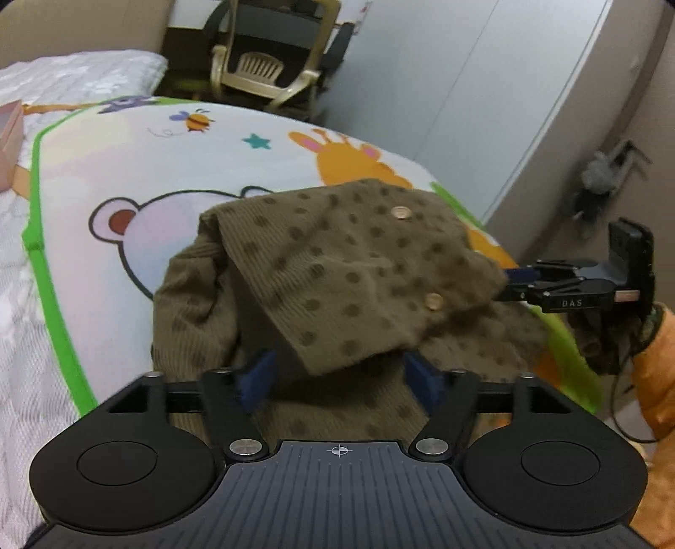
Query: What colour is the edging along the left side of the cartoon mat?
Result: Bright green
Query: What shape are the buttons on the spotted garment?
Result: The buttons are round.
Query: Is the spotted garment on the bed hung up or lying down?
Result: Lying down, partly folded over
Query: What's the depth to the cartoon animal mat at pixel (211, 161)? [meters] Answer in a sentence.
Result: From the lens, the cartoon animal mat at pixel (211, 161) is about 0.354 m away.
